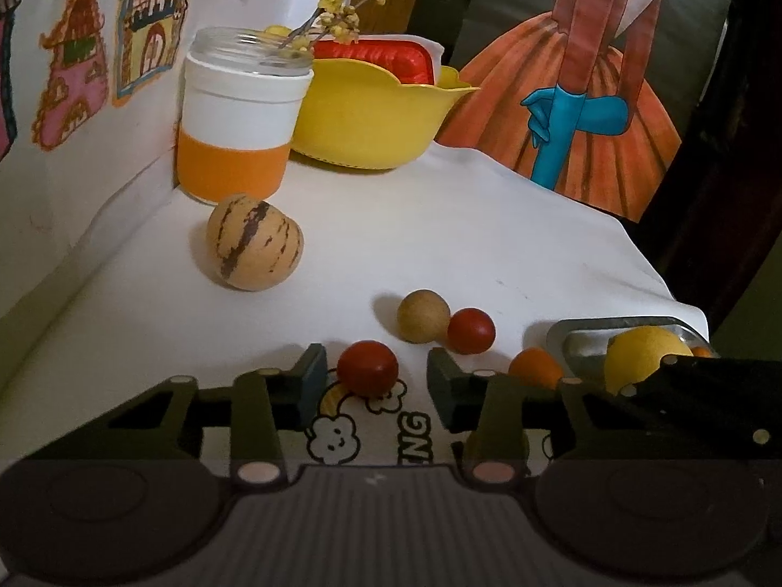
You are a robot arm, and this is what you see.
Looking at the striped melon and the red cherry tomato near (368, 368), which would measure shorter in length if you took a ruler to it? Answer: the red cherry tomato
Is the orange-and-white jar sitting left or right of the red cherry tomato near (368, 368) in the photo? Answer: left
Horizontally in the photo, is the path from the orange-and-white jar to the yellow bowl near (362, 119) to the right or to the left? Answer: right
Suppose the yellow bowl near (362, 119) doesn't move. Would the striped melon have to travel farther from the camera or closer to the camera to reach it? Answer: farther
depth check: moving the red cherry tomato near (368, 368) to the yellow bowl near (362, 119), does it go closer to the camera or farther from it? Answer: farther
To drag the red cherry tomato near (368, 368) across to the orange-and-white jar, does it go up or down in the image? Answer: up
